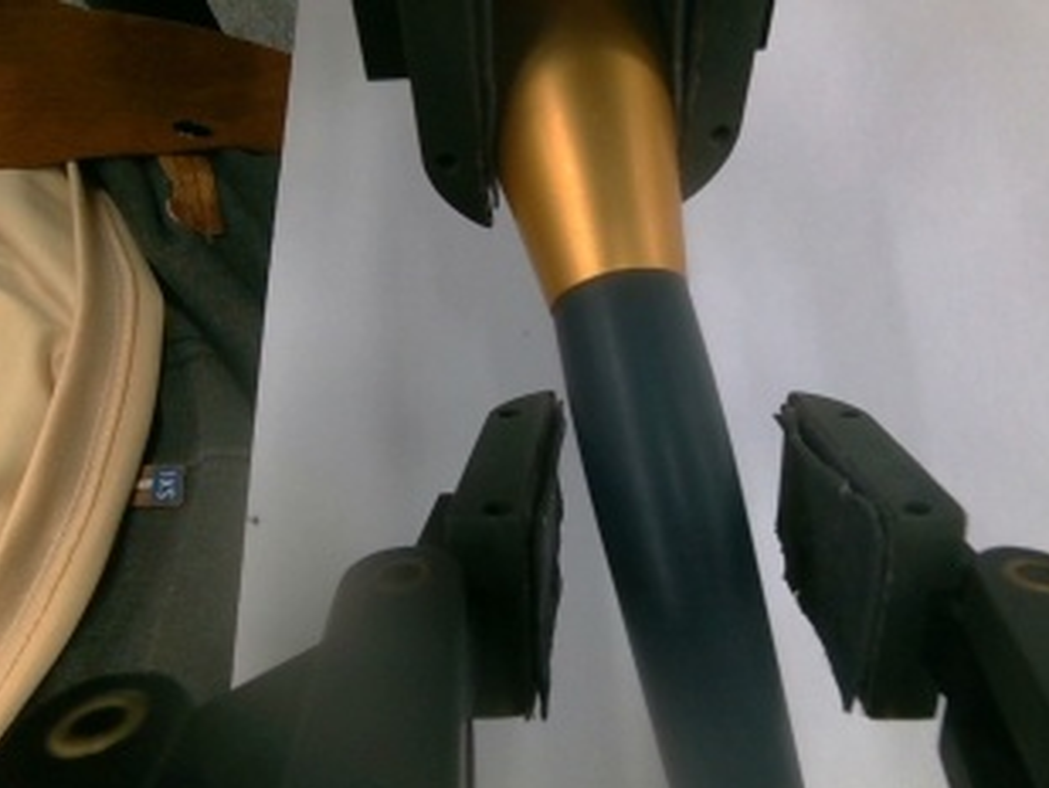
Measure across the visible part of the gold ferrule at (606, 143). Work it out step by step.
Actual size ≈ 2.3 cm
Edge pixels: (501, 153), (674, 138)
Size in pixels = √((674 - 501)² + (153 - 138)²) = 174 px
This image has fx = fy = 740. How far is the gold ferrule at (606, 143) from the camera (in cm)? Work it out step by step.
Depth = focal length · actual size / size in pixels = 740 · 2.3 / 174 = 9.8 cm
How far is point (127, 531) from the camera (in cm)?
23.8
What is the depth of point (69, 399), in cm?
22.4
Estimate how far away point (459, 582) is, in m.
0.071
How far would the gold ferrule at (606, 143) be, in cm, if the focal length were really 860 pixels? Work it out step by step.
Depth = focal length · actual size / size in pixels = 860 · 2.3 / 174 = 11.4 cm
